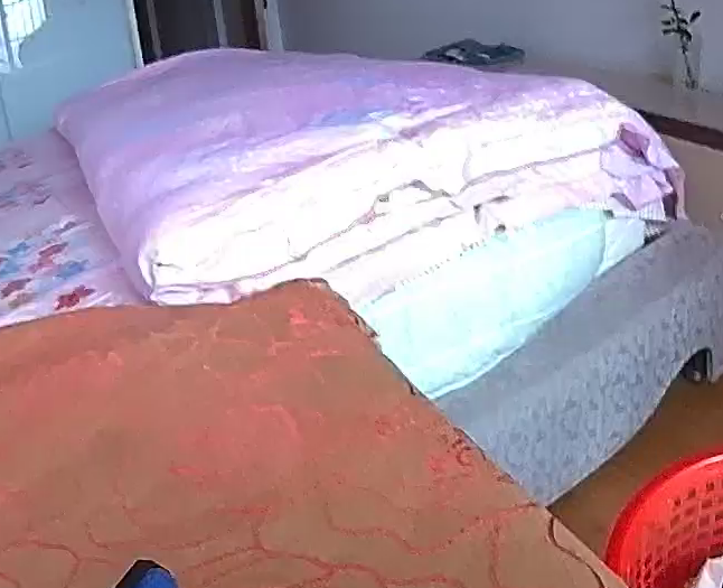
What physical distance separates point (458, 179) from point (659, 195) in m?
0.469

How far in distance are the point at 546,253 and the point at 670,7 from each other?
1.189 meters

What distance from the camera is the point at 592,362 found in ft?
3.151

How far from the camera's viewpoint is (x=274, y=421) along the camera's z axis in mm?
353

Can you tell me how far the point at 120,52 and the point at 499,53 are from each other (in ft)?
6.796

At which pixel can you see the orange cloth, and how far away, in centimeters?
(222, 533), 28.4 centimeters

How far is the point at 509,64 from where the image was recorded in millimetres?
2432

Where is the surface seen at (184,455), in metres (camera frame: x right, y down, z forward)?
(-0.091, 0.079, 0.335)

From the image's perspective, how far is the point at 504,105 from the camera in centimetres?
99.2

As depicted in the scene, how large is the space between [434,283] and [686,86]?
4.819 ft

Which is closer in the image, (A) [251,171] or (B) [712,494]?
(B) [712,494]

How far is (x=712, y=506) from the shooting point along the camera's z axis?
0.352 meters

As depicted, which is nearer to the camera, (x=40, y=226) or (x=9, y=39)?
(x=40, y=226)

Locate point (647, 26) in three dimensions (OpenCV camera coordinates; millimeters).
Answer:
(903, -909, 2021)

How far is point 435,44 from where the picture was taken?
3.037 metres

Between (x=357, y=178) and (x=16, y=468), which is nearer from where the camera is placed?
(x=16, y=468)

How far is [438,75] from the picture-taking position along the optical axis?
1.346 meters

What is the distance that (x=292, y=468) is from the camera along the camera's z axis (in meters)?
0.316
